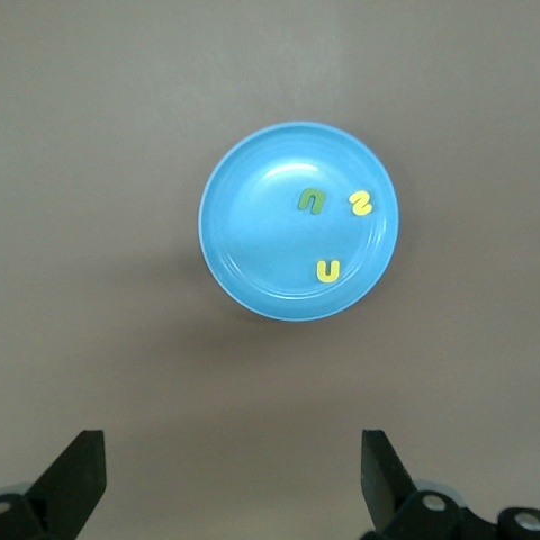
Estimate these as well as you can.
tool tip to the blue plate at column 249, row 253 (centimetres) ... 30.0
